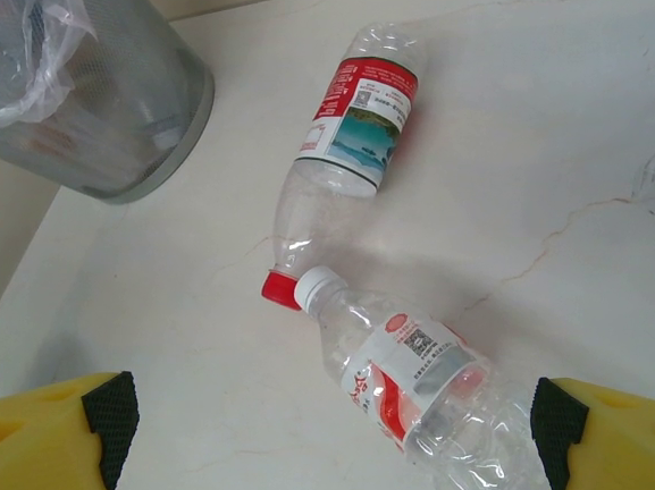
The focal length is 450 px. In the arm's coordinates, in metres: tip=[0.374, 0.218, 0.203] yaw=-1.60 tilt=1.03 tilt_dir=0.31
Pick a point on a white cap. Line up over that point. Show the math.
White cap: at (321, 276)
Where the gripper would land: (489, 437)
Error right in the image ≈ -0.089 m
Error up in the image ≈ 0.097 m
Image right, in the arm's axes = (cos(yaw), sin(yaw)) = (cos(-1.60), sin(-1.60)) = (-0.029, -1.000)
Image up, in the arm's axes = (-sin(yaw), cos(yaw)) = (1.000, -0.029)
Move = error right · image right + error up · image up = -0.089 · (-0.029, -1.000) + 0.097 · (1.000, -0.029) = (0.100, 0.086) m
Target = tip + move = (0.374, 0.218) + (0.100, 0.086) = (0.474, 0.304) m
Length of the move = √(0.100² + 0.086²) = 0.132 m
Lined up to begin with (within 0.02 m)? 0.132 ≥ 0.02, so no
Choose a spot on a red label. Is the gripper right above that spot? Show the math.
Red label: at (354, 69)
Where the gripper would land: (489, 437)
Error right in the image ≈ -0.053 m
Error up in the image ≈ 0.249 m
Image right, in the arm's axes = (cos(yaw), sin(yaw)) = (cos(-1.60), sin(-1.60)) = (-0.029, -1.000)
Image up, in the arm's axes = (-sin(yaw), cos(yaw)) = (1.000, -0.029)
Move = error right · image right + error up · image up = -0.053 · (-0.029, -1.000) + 0.249 · (1.000, -0.029) = (0.251, 0.046) m
Target = tip + move = (0.374, 0.218) + (0.251, 0.046) = (0.625, 0.264) m
Length of the move = √(0.251² + 0.046²) = 0.255 m
Lined up (within 0.02 m)? 0.255 ≥ 0.02, so no
